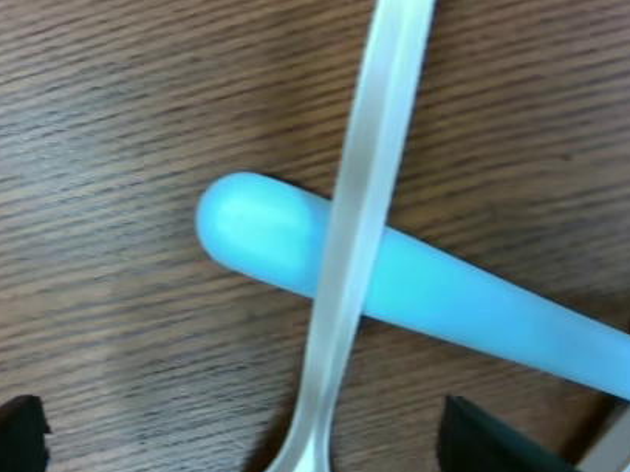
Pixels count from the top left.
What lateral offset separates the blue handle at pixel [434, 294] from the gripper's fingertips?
The sideways correction needed to align the end effector with the blue handle at pixel [434, 294] is 4.1cm to the right.
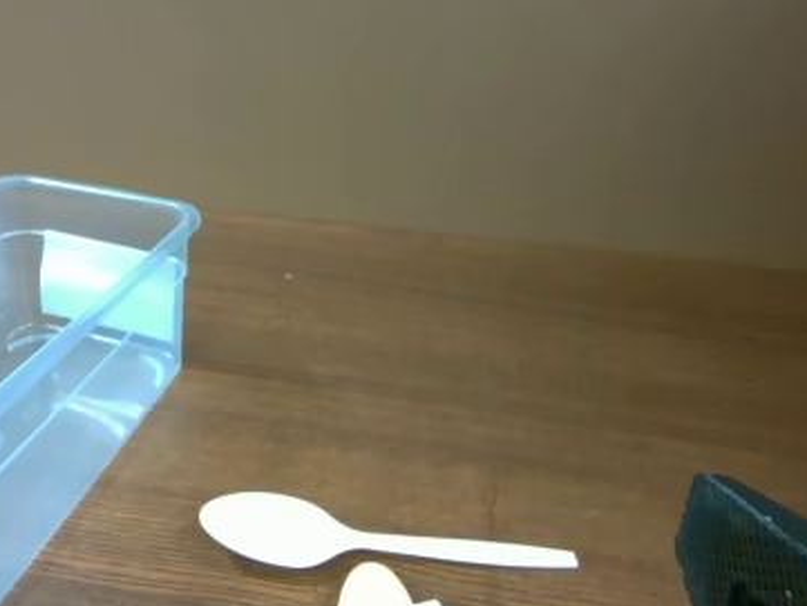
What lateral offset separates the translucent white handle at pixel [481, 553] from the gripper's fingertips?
The sideways correction needed to align the end effector with the translucent white handle at pixel [481, 553] is 6.7cm to the right.
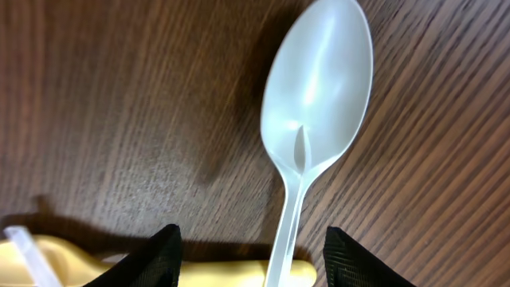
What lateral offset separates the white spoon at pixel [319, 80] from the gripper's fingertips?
The sideways correction needed to align the end effector with the white spoon at pixel [319, 80] is 2.3cm to the right.
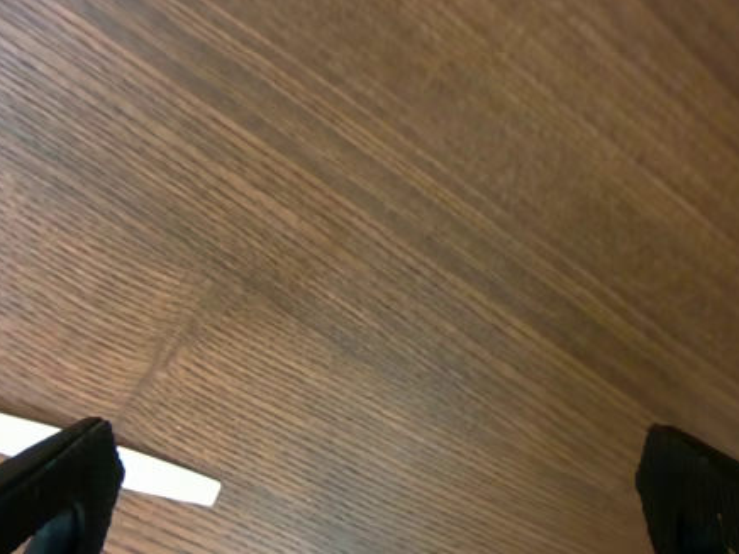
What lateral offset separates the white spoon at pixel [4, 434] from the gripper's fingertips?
The sideways correction needed to align the end effector with the white spoon at pixel [4, 434] is 10.6cm to the left.
